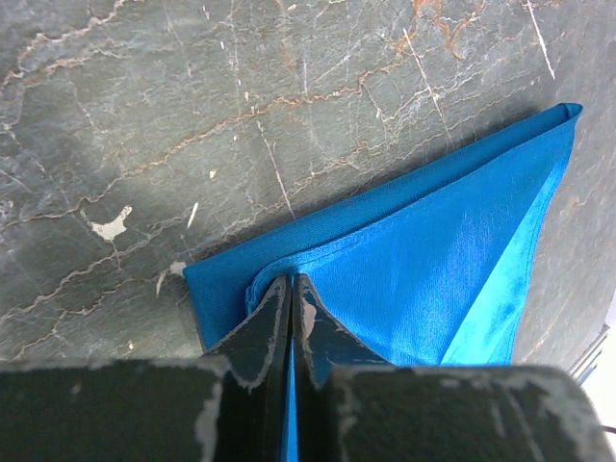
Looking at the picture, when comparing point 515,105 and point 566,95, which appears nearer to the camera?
point 515,105

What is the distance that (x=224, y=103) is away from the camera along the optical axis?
4.59 inches

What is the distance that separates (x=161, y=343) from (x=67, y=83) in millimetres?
78

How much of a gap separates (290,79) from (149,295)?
78mm

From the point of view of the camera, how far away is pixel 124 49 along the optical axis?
0.315ft

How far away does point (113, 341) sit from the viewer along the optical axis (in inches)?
4.61

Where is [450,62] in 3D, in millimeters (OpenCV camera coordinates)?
(61, -72, 178)

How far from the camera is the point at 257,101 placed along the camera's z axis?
0.123m

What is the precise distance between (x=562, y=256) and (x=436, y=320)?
20.2 cm

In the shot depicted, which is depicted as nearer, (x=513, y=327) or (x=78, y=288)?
(x=78, y=288)

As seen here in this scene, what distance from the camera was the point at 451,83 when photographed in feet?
0.599

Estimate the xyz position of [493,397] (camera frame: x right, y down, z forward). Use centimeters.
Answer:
(1.4, 1.3, 3.2)

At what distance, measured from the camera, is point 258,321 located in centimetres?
9.8

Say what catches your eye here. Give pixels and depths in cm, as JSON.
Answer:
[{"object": "napkin", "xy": [449, 241], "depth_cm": 21.2}]

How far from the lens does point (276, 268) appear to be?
0.142 metres

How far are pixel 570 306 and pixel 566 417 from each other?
1.598ft

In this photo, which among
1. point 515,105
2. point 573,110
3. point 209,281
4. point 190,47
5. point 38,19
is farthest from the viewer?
point 573,110

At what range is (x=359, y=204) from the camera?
0.532ft
